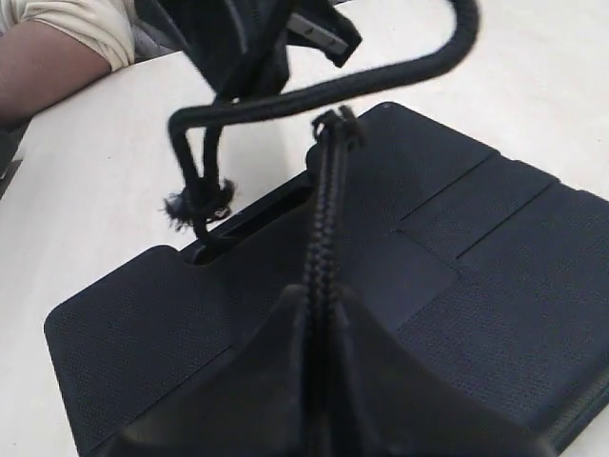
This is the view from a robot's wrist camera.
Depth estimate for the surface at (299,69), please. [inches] 21.3
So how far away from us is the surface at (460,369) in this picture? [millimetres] 192
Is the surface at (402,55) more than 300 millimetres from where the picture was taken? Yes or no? Yes.
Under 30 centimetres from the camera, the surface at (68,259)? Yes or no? No.
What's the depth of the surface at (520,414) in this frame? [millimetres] 176
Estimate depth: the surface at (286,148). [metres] 0.436
